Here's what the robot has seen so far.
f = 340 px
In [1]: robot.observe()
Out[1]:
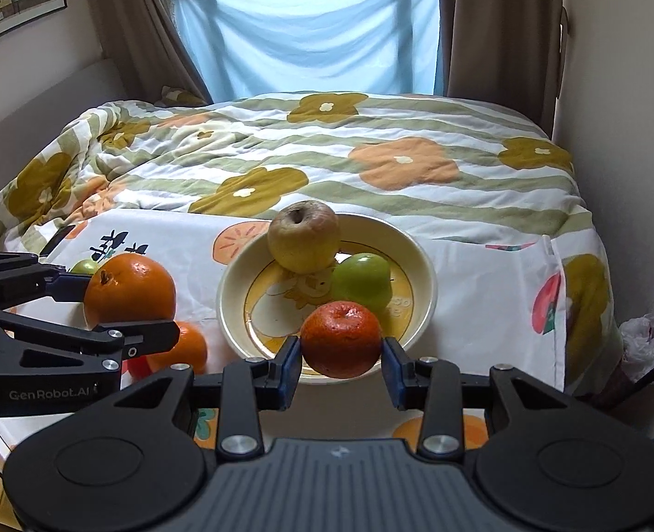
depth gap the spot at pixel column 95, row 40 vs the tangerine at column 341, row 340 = 1096 mm
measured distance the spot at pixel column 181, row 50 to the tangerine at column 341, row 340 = 1857 mm
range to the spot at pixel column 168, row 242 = 431 mm
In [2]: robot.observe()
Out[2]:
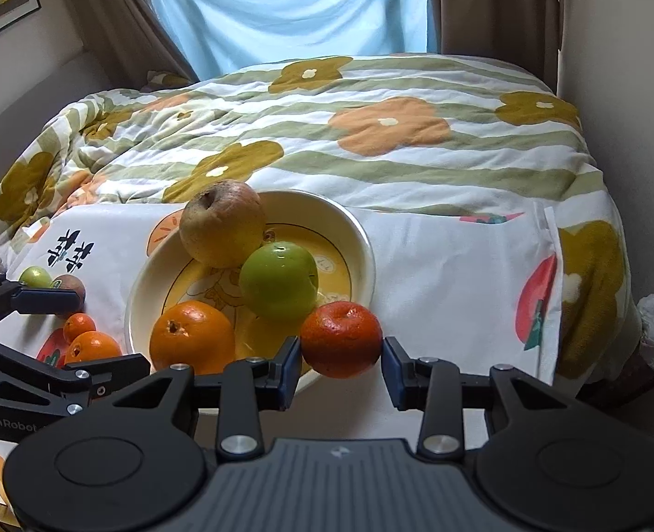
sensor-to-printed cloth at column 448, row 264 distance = 256 mm
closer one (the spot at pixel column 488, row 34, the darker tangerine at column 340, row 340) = The darker tangerine at column 340, row 340
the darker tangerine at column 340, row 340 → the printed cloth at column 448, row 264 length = 155 mm
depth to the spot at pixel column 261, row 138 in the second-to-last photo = 1061 mm
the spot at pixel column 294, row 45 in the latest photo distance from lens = 1331 mm
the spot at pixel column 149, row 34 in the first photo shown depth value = 1305 mm
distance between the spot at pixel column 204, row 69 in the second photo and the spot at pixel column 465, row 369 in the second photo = 1838 mm
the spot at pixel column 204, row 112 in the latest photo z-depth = 1011 mm
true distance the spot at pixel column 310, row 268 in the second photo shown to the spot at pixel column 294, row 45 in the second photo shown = 1500 mm
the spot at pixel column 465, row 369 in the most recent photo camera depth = 201 mm
